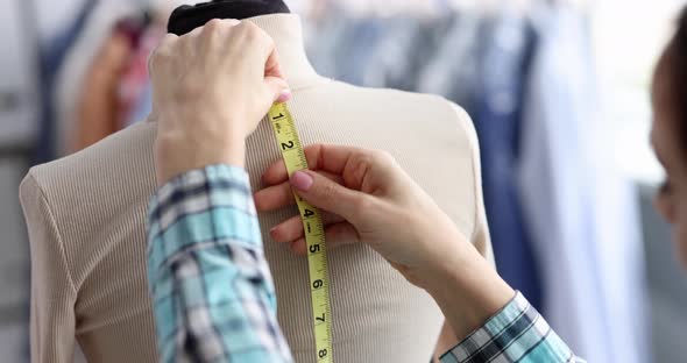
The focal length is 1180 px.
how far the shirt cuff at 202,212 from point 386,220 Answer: approximately 0.163 m
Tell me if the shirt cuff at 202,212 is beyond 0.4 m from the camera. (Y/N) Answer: Y
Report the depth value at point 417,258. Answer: approximately 0.936 m
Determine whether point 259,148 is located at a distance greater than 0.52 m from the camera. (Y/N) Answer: Y
